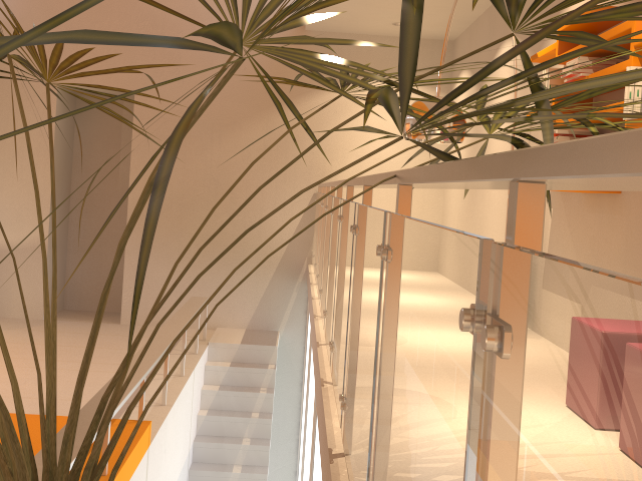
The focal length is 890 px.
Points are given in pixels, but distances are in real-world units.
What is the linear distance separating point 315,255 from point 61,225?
3.77 m

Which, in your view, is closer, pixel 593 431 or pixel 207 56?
pixel 593 431

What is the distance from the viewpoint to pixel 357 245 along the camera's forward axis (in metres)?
2.64

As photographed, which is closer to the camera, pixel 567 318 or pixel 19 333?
pixel 567 318

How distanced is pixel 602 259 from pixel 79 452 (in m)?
3.48

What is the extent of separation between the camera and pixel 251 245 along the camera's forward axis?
391 inches

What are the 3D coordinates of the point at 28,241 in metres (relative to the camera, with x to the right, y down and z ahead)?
(-3.23, 0.00, 9.87)

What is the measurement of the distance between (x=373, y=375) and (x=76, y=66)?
4.44 feet

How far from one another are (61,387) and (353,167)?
4.28m

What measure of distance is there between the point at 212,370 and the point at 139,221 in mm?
2042

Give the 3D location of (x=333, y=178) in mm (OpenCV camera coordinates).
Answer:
(141, -690, 9905)

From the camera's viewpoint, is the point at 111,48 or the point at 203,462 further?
the point at 111,48

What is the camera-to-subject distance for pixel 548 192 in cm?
187

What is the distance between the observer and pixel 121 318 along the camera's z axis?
9.94 m

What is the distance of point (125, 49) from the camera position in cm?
976

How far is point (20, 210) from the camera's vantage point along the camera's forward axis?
9.84 m

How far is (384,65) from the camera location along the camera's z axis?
9.84 metres

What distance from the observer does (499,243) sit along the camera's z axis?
81cm

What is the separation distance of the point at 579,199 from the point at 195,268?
222 inches

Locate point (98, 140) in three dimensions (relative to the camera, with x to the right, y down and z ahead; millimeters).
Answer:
(-2664, -1199, 10662)

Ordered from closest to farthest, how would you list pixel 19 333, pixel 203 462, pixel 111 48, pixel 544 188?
pixel 544 188 < pixel 203 462 < pixel 19 333 < pixel 111 48

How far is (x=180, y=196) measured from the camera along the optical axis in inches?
389

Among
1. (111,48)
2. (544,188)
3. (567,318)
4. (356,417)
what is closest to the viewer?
(567,318)
